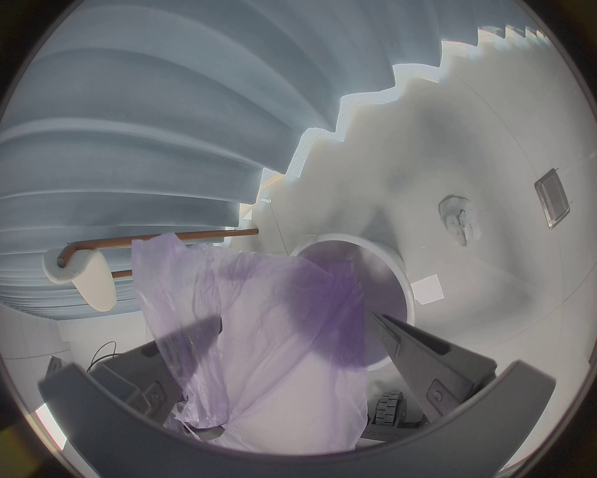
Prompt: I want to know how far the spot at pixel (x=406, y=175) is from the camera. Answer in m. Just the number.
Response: 0.348

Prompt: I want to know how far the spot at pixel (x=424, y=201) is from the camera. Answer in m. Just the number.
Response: 0.326

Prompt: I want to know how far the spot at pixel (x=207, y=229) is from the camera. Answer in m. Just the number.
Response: 0.681

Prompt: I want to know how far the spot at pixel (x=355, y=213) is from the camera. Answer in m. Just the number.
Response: 0.444

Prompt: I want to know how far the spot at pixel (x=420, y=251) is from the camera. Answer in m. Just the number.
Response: 0.339

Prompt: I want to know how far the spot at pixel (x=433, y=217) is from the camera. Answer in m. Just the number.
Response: 0.316

